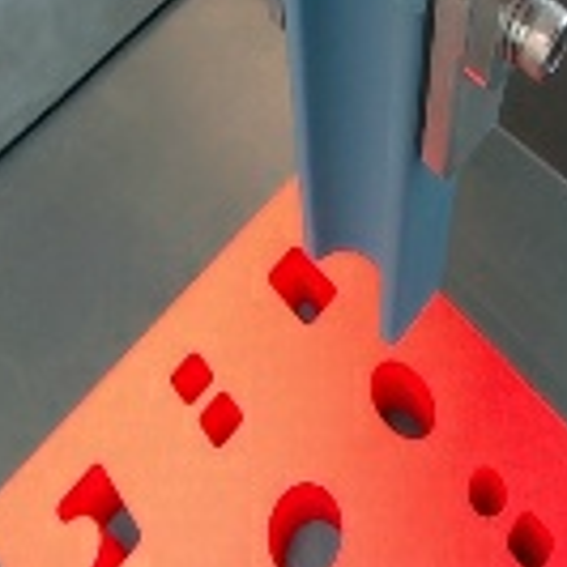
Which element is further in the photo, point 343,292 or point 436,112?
point 343,292

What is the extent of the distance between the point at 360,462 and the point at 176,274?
0.173 m

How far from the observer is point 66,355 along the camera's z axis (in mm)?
436

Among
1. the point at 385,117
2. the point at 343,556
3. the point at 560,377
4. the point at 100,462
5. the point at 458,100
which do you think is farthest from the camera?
the point at 560,377

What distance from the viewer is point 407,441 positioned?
33.1 centimetres

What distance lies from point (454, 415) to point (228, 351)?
0.397 ft

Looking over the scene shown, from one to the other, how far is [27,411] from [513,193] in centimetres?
32.5

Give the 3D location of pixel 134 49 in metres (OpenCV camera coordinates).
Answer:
(-0.119, -0.142, 0.535)

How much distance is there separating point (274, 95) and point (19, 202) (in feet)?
0.630

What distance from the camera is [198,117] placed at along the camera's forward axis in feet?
1.631

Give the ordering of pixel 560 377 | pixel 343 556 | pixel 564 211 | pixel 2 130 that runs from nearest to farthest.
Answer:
pixel 343 556
pixel 560 377
pixel 564 211
pixel 2 130

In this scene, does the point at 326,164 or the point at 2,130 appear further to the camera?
the point at 2,130

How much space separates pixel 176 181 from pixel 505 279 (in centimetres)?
23.1

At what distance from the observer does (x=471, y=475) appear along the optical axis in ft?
1.052

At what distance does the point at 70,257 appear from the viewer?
0.464 metres

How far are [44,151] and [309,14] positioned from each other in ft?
1.330

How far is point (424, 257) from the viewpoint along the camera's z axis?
0.578 feet

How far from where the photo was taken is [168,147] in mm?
490

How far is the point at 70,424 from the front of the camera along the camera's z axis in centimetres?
36.2

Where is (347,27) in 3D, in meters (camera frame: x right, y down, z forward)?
(0.014, -0.043, 0.146)

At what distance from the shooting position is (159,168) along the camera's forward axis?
19.03 inches

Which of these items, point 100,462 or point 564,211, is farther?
point 564,211

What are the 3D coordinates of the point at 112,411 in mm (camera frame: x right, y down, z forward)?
(-88, 49, 361)
